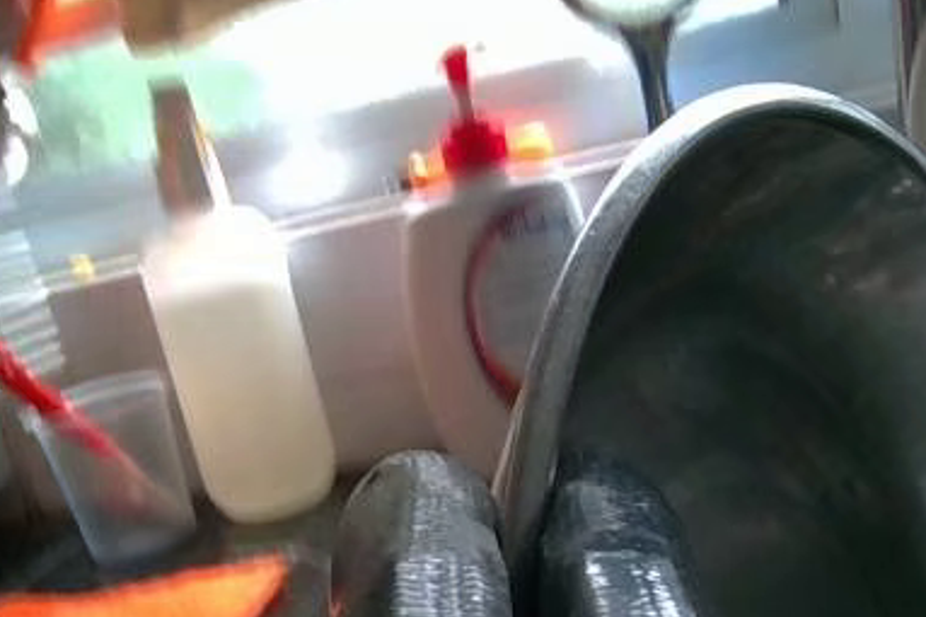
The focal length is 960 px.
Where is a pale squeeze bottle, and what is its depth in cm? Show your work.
Location: (247, 388)
Edge pixels: (169, 80), (274, 518)
Size in pixels = √((274 - 169)² + (518 - 80)²) = 450 px
Real size ≈ 20.4 cm
Distance = focal length × real size / size in pixels = 960 × 20.4 / 450 = 43.5 cm
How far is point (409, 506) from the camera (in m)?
0.08
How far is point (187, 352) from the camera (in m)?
0.45
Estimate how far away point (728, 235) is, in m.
0.16
